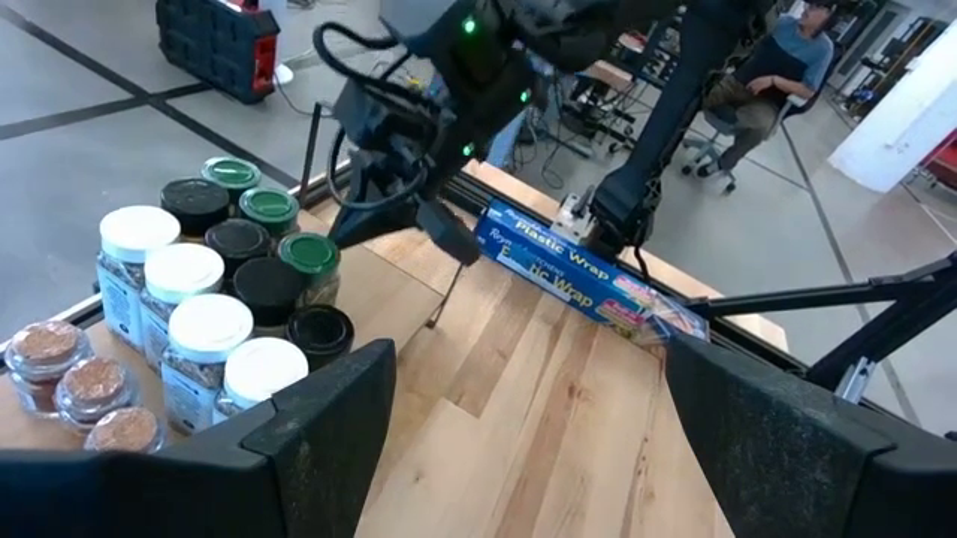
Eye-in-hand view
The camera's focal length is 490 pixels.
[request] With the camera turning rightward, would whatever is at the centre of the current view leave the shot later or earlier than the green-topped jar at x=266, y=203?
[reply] Later
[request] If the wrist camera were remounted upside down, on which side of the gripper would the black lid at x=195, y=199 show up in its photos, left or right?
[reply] Right
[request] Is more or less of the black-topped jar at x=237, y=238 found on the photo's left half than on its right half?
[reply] More
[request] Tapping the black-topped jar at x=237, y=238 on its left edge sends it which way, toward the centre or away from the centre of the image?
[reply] Toward the centre
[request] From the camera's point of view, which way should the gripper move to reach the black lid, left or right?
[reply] Left
